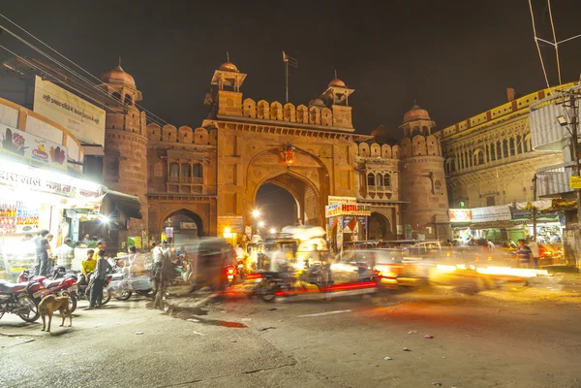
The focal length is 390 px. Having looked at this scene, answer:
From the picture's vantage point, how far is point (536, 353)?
15.7 feet

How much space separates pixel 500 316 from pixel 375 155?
28103mm

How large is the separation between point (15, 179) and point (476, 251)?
51.5 ft

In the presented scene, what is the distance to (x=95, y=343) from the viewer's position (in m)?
5.59

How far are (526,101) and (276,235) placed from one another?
2417 centimetres

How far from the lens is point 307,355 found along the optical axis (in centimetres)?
494

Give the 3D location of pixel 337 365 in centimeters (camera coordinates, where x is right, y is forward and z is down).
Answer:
(54, 452, 197)

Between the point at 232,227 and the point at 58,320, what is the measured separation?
2017cm

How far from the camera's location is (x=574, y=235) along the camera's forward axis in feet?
57.1

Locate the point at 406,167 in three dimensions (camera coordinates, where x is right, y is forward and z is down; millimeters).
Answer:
(10155, 34500, -2337)

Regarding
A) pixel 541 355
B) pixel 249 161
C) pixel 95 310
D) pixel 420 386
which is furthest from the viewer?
pixel 249 161

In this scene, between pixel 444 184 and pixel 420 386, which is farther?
pixel 444 184

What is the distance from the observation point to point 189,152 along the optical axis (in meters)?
28.4

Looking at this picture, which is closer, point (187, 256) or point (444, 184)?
point (187, 256)

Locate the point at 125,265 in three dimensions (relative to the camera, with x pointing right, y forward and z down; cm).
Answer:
(-506, 1205, 218)

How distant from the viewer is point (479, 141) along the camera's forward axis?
3419cm

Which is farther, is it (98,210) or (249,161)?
(249,161)

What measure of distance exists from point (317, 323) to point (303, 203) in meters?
28.2

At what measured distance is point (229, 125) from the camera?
29078 millimetres

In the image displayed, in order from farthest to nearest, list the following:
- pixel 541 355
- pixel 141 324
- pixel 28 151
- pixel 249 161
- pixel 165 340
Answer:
1. pixel 249 161
2. pixel 28 151
3. pixel 141 324
4. pixel 165 340
5. pixel 541 355

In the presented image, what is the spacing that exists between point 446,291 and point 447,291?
0.09 ft

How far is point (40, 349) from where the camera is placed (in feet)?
17.4

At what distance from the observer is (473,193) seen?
115 feet
